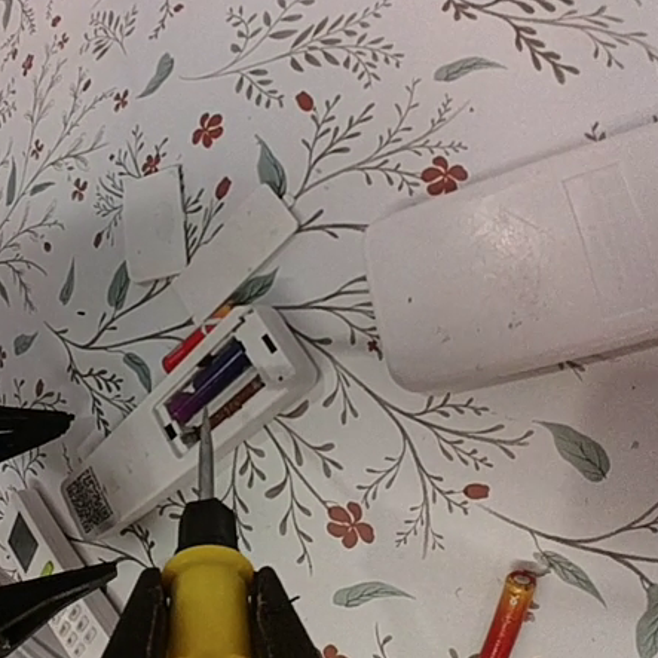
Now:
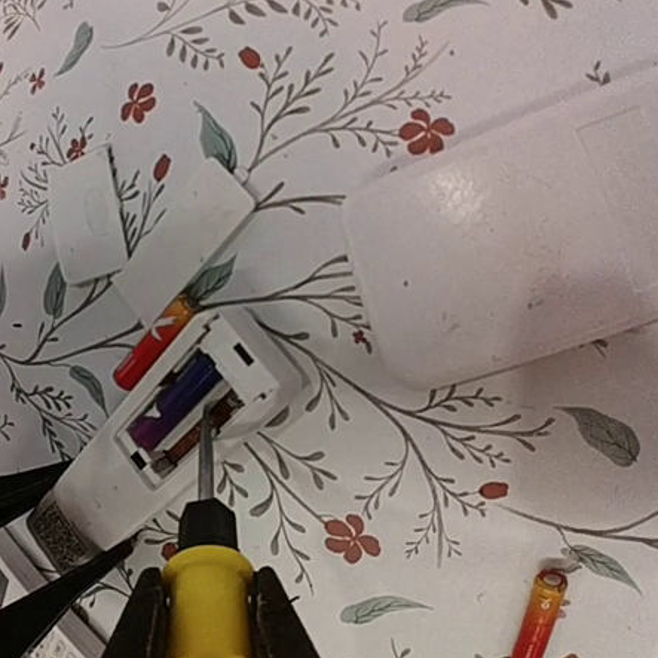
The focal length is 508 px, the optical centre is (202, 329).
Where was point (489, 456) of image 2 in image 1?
[474, 460]
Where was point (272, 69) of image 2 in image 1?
[322, 112]
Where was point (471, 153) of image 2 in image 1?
[475, 196]
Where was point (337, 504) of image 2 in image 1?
[341, 491]
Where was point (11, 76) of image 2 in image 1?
[97, 93]
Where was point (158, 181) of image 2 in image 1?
[218, 200]
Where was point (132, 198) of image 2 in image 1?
[195, 212]
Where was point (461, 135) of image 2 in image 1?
[471, 180]
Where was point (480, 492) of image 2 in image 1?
[464, 491]
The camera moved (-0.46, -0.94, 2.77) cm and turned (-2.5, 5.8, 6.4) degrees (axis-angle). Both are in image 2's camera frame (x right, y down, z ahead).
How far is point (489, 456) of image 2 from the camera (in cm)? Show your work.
Same point in image 1: (474, 460)
Lens distortion: too large to triangulate
Depth ≈ 12.1 cm
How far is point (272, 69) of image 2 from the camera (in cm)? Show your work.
Same point in image 1: (322, 112)
Lens distortion: too large to triangulate
Depth ≈ 14.4 cm
